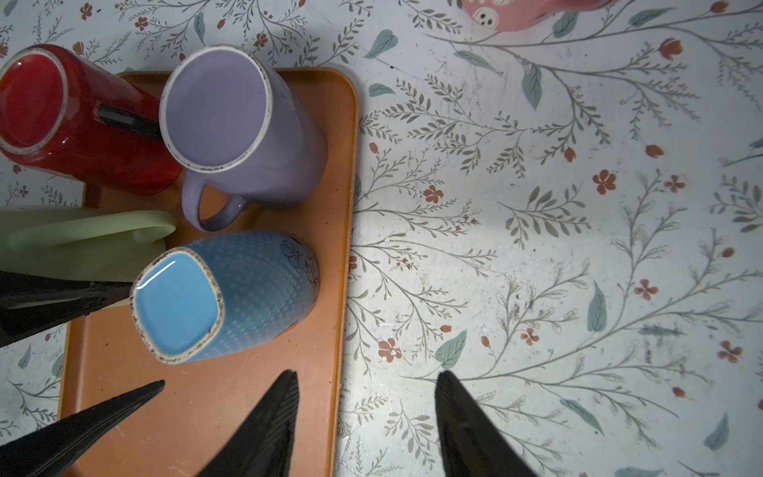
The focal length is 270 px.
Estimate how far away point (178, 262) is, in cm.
13.5
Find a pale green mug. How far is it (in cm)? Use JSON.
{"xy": [57, 242], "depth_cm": 17.4}
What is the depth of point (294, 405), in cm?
9.4
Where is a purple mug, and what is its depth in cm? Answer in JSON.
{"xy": [242, 134], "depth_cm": 15.5}
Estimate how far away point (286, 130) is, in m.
0.166
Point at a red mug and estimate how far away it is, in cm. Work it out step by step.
Pixel: (64, 101)
Opposite edges: (74, 178), (104, 70)
Size in pixels = sqrt((104 - 74)^2 + (178 - 70)^2) = 112 px
Physical size ≈ 7.8 cm
Distance from the camera = focal length * physical size / size in pixels = 270 * 7.8 / 112 = 18.8 cm
